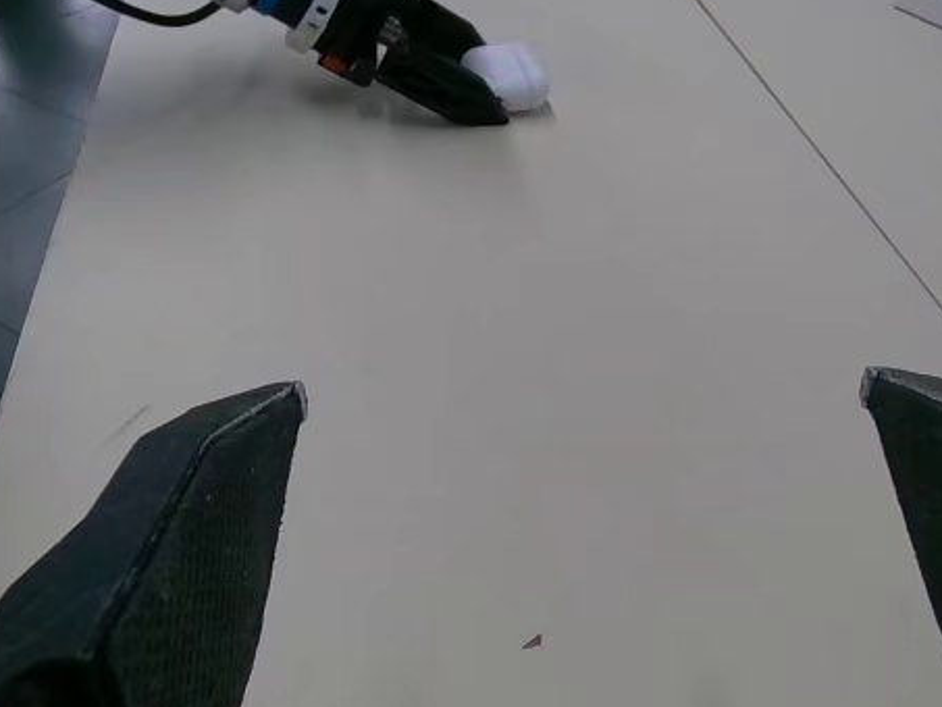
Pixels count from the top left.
- the case at <514, 73> breadth: 5 centimeters
